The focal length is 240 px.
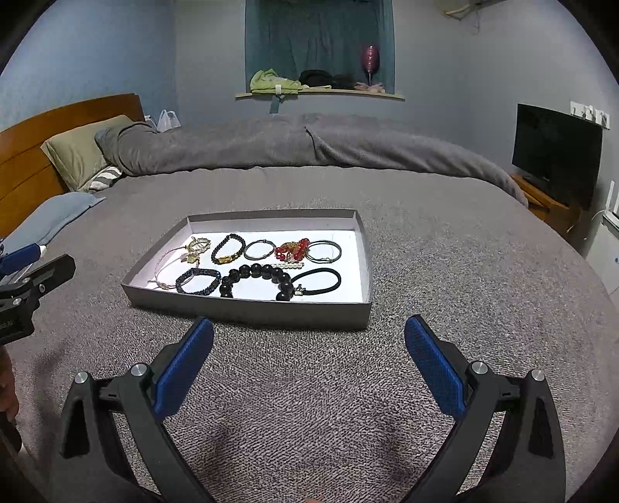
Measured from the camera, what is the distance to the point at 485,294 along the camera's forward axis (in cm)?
22.7

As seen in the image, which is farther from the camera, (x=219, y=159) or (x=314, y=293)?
(x=219, y=159)

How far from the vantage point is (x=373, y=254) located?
0.312m

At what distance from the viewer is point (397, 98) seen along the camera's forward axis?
181.3cm

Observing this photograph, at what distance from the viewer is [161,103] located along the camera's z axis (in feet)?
5.122

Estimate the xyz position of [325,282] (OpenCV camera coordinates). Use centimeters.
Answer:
(2.1, 3.2, 27.2)

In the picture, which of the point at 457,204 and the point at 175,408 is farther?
the point at 457,204

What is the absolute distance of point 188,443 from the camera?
0.115 meters

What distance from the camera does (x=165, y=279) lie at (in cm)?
28.8

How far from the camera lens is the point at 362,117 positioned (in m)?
1.184

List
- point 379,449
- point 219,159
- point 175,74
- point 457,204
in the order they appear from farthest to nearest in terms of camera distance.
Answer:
point 175,74 > point 219,159 > point 457,204 > point 379,449

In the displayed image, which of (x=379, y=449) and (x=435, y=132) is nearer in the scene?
(x=379, y=449)

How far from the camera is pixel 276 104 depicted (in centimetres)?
193.2

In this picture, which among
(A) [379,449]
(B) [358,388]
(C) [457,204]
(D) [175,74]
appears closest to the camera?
(A) [379,449]

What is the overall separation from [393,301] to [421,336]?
0.509 ft

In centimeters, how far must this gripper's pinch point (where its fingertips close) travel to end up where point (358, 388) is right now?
8.1

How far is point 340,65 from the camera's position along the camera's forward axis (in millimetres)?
2100

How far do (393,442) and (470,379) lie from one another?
0.105 m

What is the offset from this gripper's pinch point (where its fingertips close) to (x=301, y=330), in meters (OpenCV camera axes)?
(-0.006, 0.035, 0.085)

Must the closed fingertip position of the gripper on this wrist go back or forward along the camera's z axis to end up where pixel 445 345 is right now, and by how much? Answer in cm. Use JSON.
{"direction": "back", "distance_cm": 5.1}

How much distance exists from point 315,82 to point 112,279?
7.663 ft

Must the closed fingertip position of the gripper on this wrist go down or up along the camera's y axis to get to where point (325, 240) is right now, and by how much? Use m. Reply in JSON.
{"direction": "up", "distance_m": 0.056}

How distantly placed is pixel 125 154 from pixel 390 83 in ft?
7.369

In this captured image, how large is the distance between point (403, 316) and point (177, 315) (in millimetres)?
242

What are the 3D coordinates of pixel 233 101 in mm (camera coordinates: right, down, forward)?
(-715, -1489, 1912)

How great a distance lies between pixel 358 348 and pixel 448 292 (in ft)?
0.444

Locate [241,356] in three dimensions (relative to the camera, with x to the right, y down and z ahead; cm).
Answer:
(-5.7, 9.0, 19.1)
